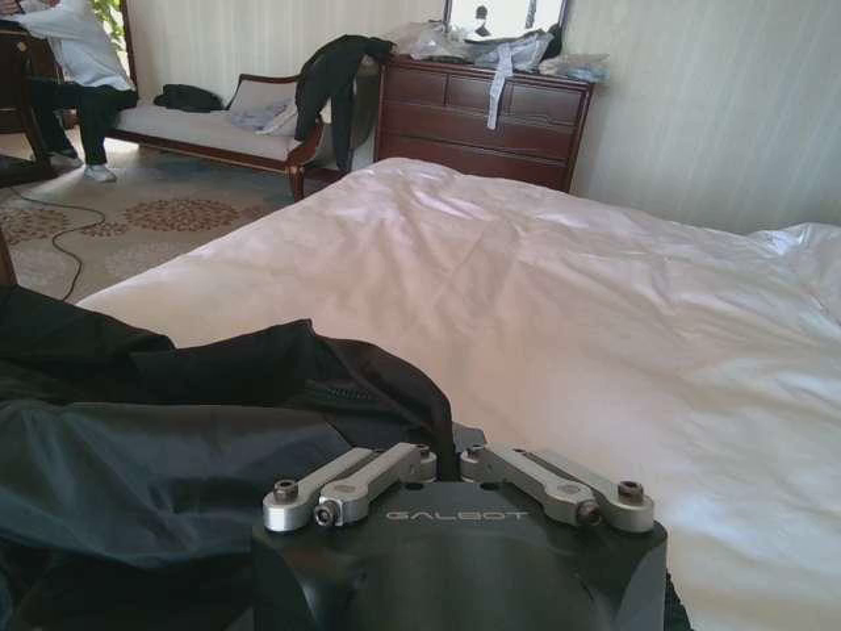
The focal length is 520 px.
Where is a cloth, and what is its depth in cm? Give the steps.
Pixel: (80, 42)
Endpoints: (59, 63), (100, 24)
Span in the image = √((100 − 59)² + (63 − 24)²) = 57 px
Physical span ≈ 33.7 cm
Depth = focal length × physical span / span in the image = 520 × 33.7 / 57 = 307.4 cm
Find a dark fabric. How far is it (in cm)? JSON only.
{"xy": [97, 105], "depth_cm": 306.2}
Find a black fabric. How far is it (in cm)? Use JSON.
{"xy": [179, 97], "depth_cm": 356.8}
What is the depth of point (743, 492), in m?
0.47
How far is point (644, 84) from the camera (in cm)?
293.9
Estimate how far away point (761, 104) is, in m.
2.81
